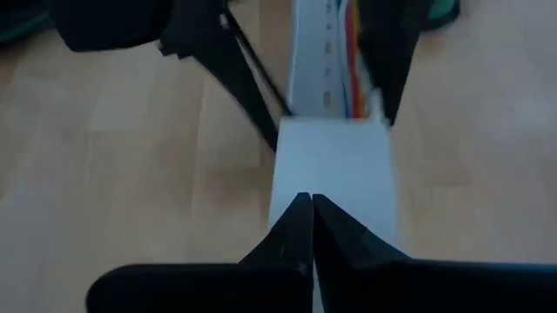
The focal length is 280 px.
Is the point at (50, 82) nearer to the point the photo was taken from than the point at (87, 188)? -> nope
Where along the depth axis is the point at (216, 142), counting from the camera? -> 19.6 cm
closer one? the point at (532, 206) / the point at (323, 288) -> the point at (323, 288)
